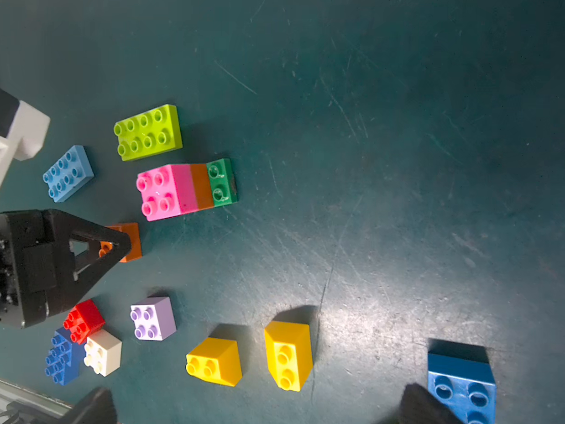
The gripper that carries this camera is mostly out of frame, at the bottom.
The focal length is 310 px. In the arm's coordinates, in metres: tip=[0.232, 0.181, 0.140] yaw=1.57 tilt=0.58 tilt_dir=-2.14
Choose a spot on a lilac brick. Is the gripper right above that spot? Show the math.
Lilac brick: pixel (150, 313)
Where the gripper would land: (345, 284)
Offset right in the picture: about -0.161 m
Offset up in the picture: about -0.047 m
Picture right, in the arm's axes = (cos(yaw), sin(yaw)) = (cos(1.57), sin(1.57)) = (0.001, 1.000)
Picture up, in the arm's axes = (-sin(yaw), cos(yaw)) = (-1.000, 0.001)
Move = offset right * picture right + offset up * picture up = -0.161 * (0.001, 1.000) + (-0.047) * (-1.000, 0.001) = (0.047, -0.161) m
Target = tip + move = (0.232, 0.181) + (0.047, -0.161) = (0.279, 0.020) m
Distance to move = sqrt(0.047^2 + (-0.161)^2) = 0.168 m
Lined up (within 0.02 m)? 0.168 >= 0.02, so no
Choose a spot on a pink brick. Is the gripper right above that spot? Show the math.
Pink brick: pixel (166, 186)
Where the gripper would land: (345, 284)
Offset right in the picture: about -0.109 m
Offset up in the picture: about 0.060 m
Picture right, in the arm's axes = (cos(yaw), sin(yaw)) = (cos(1.57), sin(1.57)) = (0.001, 1.000)
Picture up, in the arm's axes = (-sin(yaw), cos(yaw)) = (-1.000, 0.001)
Move = offset right * picture right + offset up * picture up = -0.109 * (0.001, 1.000) + 0.060 * (-1.000, 0.001) = (-0.060, -0.109) m
Target = tip + move = (0.232, 0.181) + (-0.060, -0.109) = (0.172, 0.072) m
Distance to move = sqrt((-0.060)^2 + (-0.109)^2) = 0.124 m
Lined up (within 0.02 m)? 0.124 >= 0.02, so no
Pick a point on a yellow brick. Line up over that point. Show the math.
Yellow brick: pixel (287, 336)
Where the gripper would land: (345, 284)
Offset right in the picture: about -0.033 m
Offset up in the picture: about -0.035 m
Picture right, in the arm's axes = (cos(yaw), sin(yaw)) = (cos(1.57), sin(1.57)) = (0.001, 1.000)
Picture up, in the arm's axes = (-sin(yaw), cos(yaw)) = (-1.000, 0.001)
Move = offset right * picture right + offset up * picture up = -0.033 * (0.001, 1.000) + (-0.035) * (-1.000, 0.001) = (0.035, -0.033) m
Target = tip + move = (0.232, 0.181) + (0.035, -0.033) = (0.267, 0.148) m
Distance to move = sqrt(0.035^2 + (-0.033)^2) = 0.048 m
Lined up to begin with (within 0.02 m)? 0.048 >= 0.02, so no
